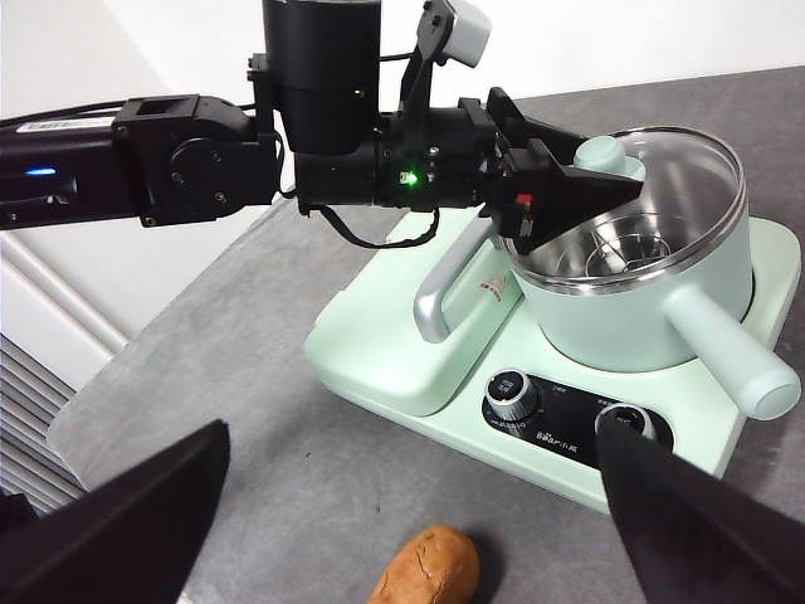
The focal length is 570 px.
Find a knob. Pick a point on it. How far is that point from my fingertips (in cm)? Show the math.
Where the fingertips would meet: pixel (417, 436), depth ≈ 12.3 cm
Knob: pixel (512, 397), depth ≈ 39.7 cm
Forward = object depth - fingertip depth = 39.7 - 12.3 = 27.4 cm
Right of the fingertips ≈ 6.9 cm
Down from the fingertips ≈ 3.8 cm
Straight-line distance = √(forward² + right² + down²) = √(27.4² + 6.9² + 3.8²) = 28.5 cm
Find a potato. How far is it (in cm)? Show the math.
Position in the image: (437, 566)
Edge pixels: (389, 564), (478, 564)
Apparent size = 478 - 389 = 89 px
Physical size ≈ 6.0 cm
Depth = focal length × physical size / apparent size = 570 × 6.0 / 89 = 38.4 cm
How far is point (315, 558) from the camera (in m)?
0.468
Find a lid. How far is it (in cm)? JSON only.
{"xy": [688, 206], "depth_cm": 39.4}
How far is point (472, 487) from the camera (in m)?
0.449
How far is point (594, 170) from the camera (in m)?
0.351
